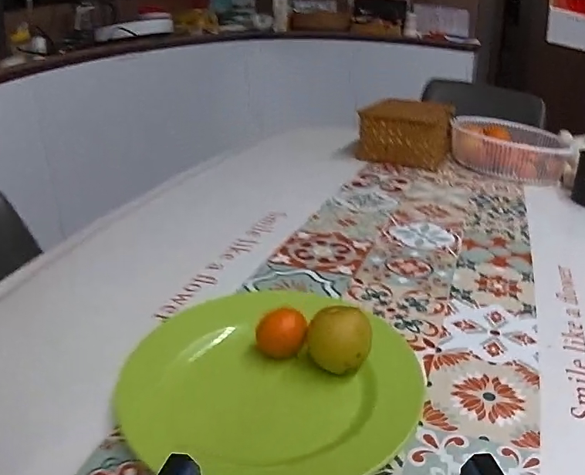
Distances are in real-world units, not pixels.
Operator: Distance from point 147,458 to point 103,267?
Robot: 32.0 centimetres
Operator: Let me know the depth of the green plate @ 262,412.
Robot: 31.1 centimetres
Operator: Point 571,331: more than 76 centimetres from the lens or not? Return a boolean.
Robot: false
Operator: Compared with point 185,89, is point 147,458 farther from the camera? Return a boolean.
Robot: false
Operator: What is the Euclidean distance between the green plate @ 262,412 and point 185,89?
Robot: 145.1 centimetres
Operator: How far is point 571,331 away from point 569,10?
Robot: 209.2 centimetres
